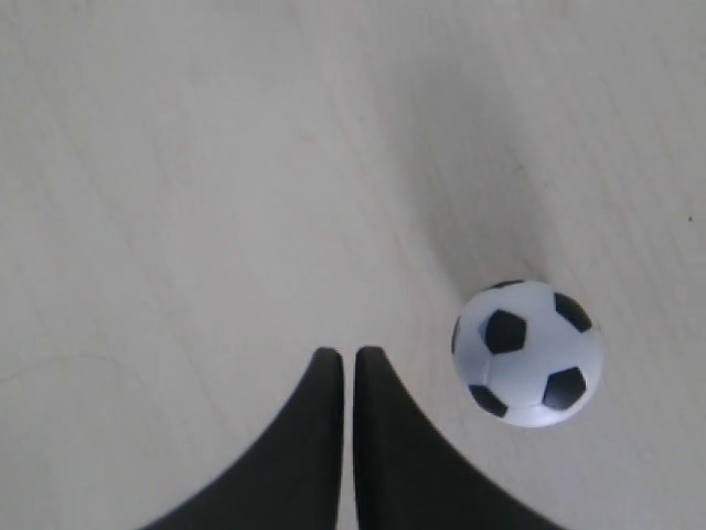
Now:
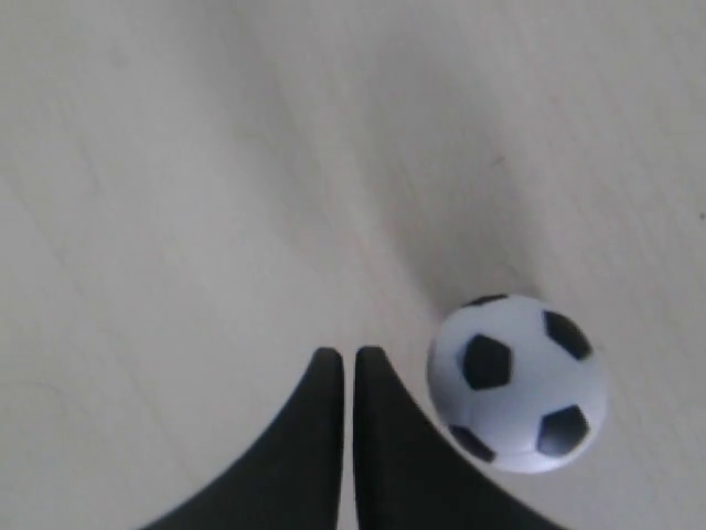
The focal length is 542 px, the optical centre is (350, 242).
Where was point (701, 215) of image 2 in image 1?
[689, 218]
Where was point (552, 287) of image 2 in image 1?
[559, 277]
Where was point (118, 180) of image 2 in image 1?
[187, 172]
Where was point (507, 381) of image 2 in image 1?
[521, 347]
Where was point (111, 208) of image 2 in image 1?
[179, 196]
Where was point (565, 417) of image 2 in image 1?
[567, 377]
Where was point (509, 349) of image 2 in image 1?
[523, 321]
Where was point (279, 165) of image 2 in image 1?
[329, 164]
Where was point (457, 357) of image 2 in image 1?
[479, 328]
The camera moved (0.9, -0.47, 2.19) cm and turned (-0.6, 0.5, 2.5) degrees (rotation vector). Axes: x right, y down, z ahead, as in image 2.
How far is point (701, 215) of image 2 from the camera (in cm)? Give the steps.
Same point in image 1: (689, 218)
Lens distortion: small
Corrected for the turn = (689, 218) rotated by (0.6, -0.5, -2.5) degrees = (681, 198)
Disparity in x = 681 - 701 = -20 px
Pixels from centre = 681 - 350 = 331 px
Depth = (focal length · move right - pixels from centre · move ahead) / disparity = (542 · 0.9 - 331 · 2.19) / (-20) = (487.8 - 724.89) / (-20) = -237.09 / (-20) = 11.9 cm
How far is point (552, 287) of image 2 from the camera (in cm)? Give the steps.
Same point in image 1: (559, 277)
Lens distortion: small
Corrected for the turn = (559, 277) rotated by (0.6, -0.5, -2.5) degrees = (555, 262)
Disparity in y = 262 - 287 = -25 px
Pixels from centre = 262 - 242 = 20 px
Depth = (focal length · move down - pixels from centre · move ahead) / disparity = (542 · (-0.47) - 20 · 2.19) / (-25) = (-254.74 - 43.8) / (-25) = -298.54 / (-25) = 11.9 cm
